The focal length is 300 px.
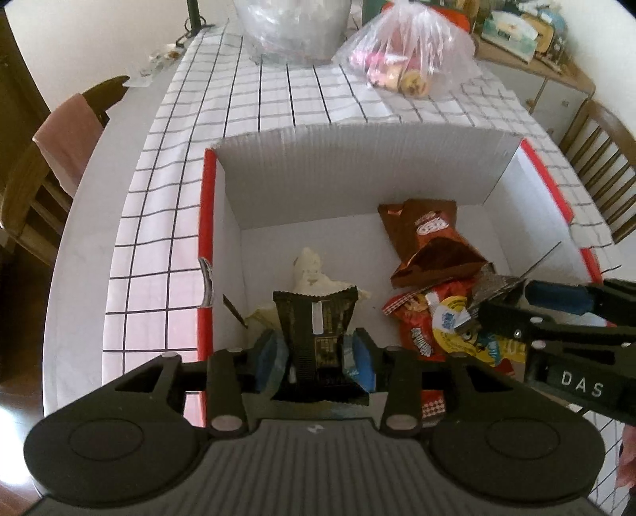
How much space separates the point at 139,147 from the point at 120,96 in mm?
308

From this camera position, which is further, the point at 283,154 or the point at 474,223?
the point at 474,223

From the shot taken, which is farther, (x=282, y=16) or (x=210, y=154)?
(x=282, y=16)

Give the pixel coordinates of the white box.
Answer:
[357, 174]

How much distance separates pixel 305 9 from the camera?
13.72 inches

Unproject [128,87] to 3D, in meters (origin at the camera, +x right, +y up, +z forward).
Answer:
(-0.416, 0.396, 0.480)

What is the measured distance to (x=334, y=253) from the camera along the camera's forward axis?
0.892 ft

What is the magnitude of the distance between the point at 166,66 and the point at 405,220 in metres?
0.615

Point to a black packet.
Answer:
(313, 322)

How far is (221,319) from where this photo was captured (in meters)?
0.159

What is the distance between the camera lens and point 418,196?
0.275 meters

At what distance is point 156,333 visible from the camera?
23.6 centimetres

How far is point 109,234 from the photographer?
0.936 ft

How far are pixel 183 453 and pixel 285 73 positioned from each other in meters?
0.537

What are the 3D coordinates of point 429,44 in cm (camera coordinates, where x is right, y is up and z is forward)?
(17.1, 32.8, 32.7)

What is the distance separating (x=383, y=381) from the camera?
9.6 centimetres

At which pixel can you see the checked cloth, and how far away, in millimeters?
(278,103), 388 millimeters

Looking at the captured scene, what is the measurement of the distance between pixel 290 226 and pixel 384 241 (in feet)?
0.299

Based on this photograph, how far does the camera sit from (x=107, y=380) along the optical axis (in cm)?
21.3

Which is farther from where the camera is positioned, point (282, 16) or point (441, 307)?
point (282, 16)
